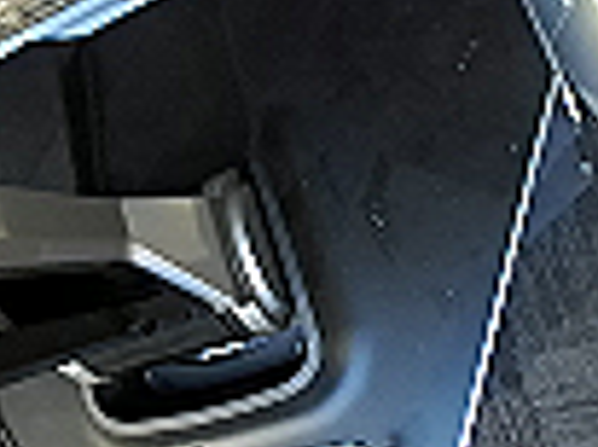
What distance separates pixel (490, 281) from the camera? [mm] 363 mm
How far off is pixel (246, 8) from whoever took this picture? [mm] 460 mm
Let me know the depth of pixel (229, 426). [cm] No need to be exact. 39 cm
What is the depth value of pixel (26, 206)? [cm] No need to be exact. 20 cm
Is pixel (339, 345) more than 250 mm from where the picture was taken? yes
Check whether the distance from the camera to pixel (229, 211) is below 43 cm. yes
